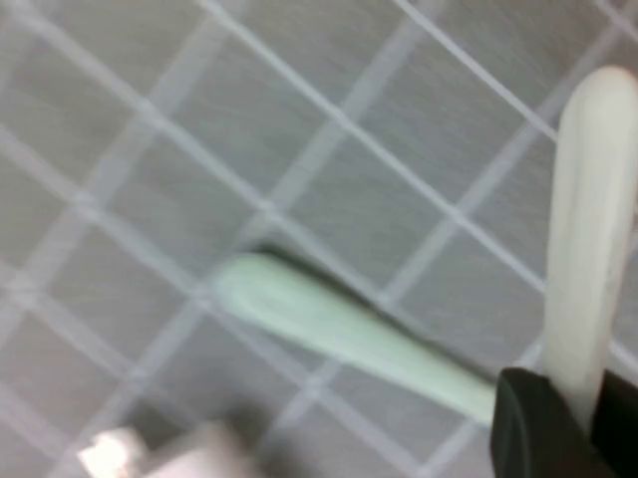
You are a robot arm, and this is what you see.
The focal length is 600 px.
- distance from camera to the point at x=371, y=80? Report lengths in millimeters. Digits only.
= 205
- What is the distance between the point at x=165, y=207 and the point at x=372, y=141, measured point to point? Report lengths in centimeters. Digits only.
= 7.7
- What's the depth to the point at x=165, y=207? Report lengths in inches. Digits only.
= 8.5
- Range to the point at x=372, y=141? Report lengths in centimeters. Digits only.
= 20.8
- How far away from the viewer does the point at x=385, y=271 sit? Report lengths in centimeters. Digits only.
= 21.1
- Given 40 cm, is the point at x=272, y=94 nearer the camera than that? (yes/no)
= yes
